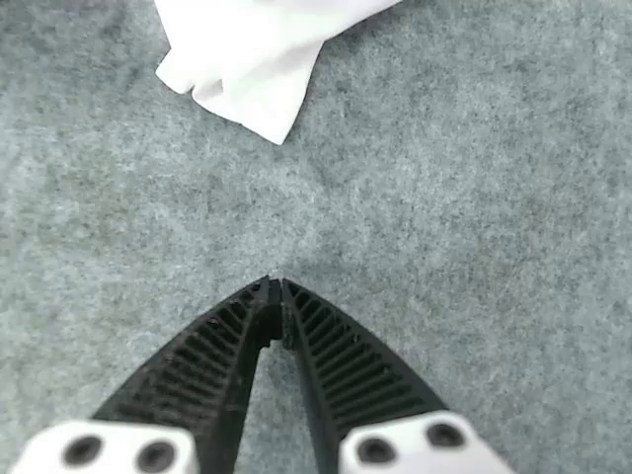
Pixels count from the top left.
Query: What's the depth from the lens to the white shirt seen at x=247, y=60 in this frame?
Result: About 12.1 centimeters
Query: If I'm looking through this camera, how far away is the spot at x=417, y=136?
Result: About 13.3 centimeters
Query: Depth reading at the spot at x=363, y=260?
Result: About 13.0 centimeters
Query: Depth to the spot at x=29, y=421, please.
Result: About 12.0 centimeters
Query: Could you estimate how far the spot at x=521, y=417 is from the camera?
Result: About 13.4 centimeters
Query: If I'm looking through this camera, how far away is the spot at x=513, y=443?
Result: About 13.4 centimeters
